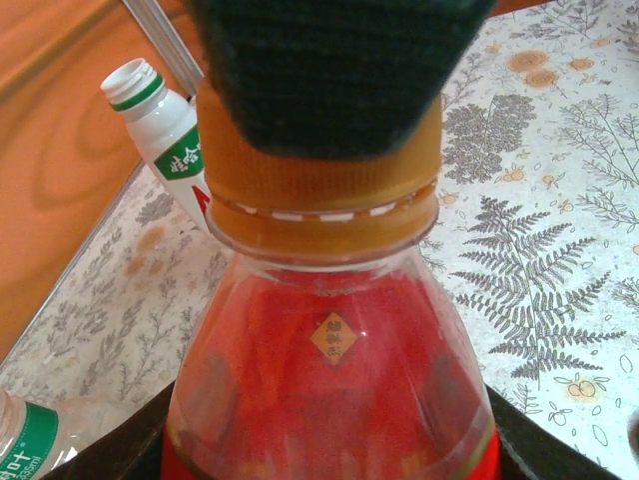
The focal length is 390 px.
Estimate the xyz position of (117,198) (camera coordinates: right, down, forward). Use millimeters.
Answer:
(-311, -62, 595)

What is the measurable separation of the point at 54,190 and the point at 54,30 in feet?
0.762

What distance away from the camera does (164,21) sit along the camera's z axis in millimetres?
684

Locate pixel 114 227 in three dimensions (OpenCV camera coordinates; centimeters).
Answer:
(-28.9, -1.6, 54.4)

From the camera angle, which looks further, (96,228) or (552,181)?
(96,228)

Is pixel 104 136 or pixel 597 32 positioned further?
pixel 104 136

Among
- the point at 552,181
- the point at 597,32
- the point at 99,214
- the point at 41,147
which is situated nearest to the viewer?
the point at 552,181

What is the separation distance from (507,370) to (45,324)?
1.639 ft

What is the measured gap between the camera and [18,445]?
18.2 cm

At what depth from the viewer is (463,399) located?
6.3 centimetres

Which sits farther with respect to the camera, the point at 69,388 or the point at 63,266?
the point at 63,266

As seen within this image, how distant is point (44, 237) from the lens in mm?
537

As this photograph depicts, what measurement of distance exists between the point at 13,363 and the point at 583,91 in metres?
0.668

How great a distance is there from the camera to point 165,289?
1.374 ft

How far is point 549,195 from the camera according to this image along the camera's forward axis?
12.25 inches

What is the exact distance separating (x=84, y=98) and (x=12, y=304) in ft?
1.044

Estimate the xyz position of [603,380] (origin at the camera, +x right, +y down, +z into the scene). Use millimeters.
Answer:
(163, 81, 222)

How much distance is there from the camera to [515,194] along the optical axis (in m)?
0.323

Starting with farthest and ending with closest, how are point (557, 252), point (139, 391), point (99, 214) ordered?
point (99, 214) > point (139, 391) > point (557, 252)

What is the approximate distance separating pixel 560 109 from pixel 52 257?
648 mm

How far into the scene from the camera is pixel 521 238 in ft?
0.974

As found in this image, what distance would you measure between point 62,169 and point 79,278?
0.179m

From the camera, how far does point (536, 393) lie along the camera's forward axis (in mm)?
231
